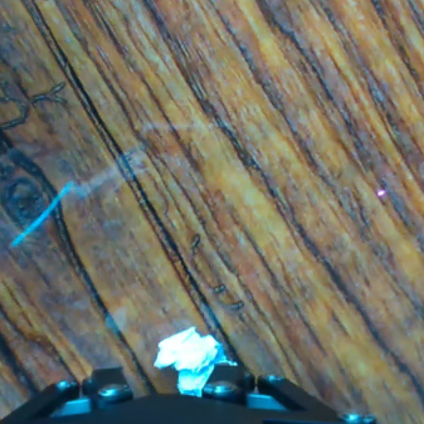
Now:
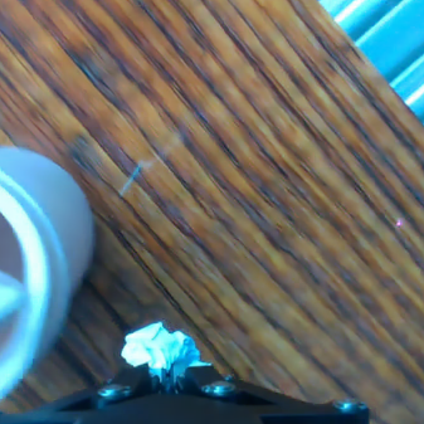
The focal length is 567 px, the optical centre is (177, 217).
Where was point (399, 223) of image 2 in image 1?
out of view
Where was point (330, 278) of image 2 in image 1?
[349, 94]
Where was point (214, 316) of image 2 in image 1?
[150, 132]
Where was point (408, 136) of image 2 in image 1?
out of view
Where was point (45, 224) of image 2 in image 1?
out of view
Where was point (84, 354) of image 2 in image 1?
out of view
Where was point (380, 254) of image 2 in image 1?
out of view
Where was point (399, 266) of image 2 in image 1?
out of view
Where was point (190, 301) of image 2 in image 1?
[113, 99]
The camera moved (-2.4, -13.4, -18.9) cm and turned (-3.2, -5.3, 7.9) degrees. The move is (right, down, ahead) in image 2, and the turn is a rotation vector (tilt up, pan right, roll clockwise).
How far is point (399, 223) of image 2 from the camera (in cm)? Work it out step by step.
In image 1: out of view, so can't triangulate
Estimated depth ≈ 43.8 cm
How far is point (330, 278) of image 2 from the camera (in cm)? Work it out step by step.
In image 1: (349, 94)
Lens distortion: small
Corrected for the turn = (349, 94) rotated by (3.2, 5.3, -7.9) degrees = (389, 29)
Disparity in y = 29 - 278 = -249 px
Pixels from centre = 29 - 217 = -188 px
Depth = (focal length · move down - pixels from centre · move ahead) / disparity = (567 · (-13.4) - (-188) · (-18.9)) / (-249) = (-7597.8 - 3553.2) / (-249) = -11151 / (-249) = 44.8 cm
